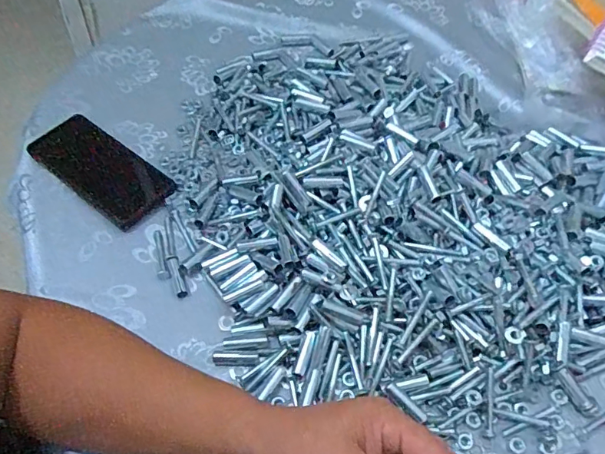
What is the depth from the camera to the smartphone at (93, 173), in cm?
51.4
